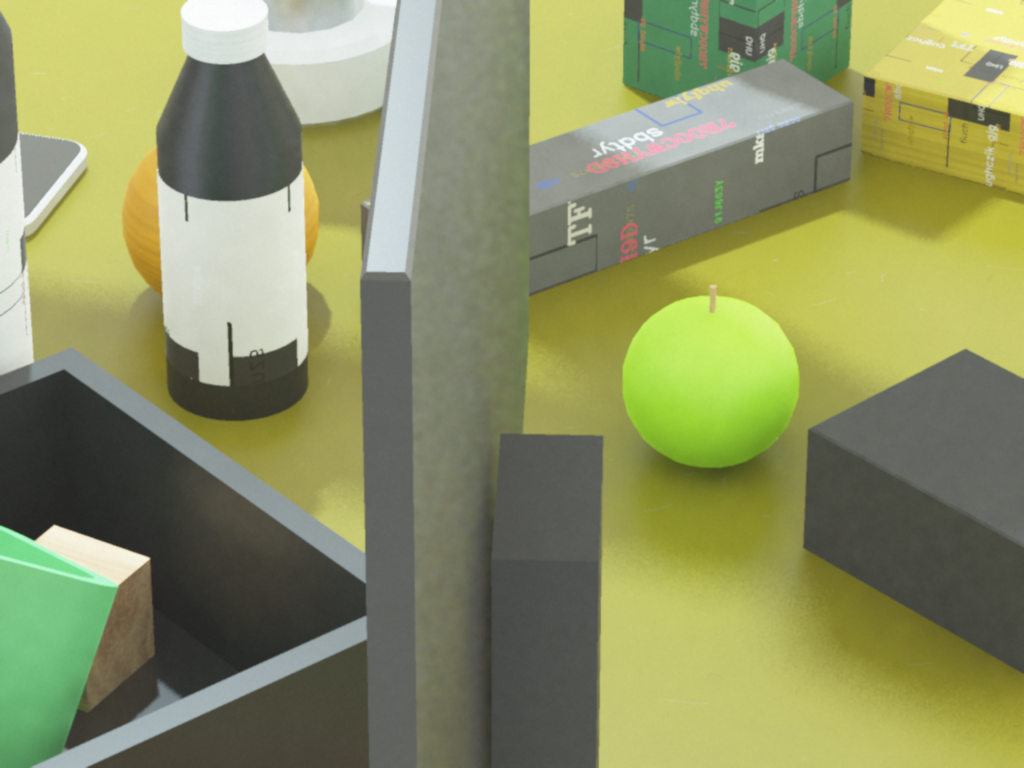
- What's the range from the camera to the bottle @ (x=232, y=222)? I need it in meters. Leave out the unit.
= 1.59
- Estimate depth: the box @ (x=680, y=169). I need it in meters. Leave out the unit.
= 1.73
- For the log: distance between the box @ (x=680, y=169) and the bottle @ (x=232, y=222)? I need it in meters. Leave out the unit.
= 0.21
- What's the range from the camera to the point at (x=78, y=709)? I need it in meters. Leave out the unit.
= 1.47
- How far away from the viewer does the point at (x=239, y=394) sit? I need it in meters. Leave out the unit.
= 1.63
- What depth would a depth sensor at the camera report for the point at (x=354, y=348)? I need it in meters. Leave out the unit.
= 1.68
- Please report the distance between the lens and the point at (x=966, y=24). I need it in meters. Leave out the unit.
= 1.82
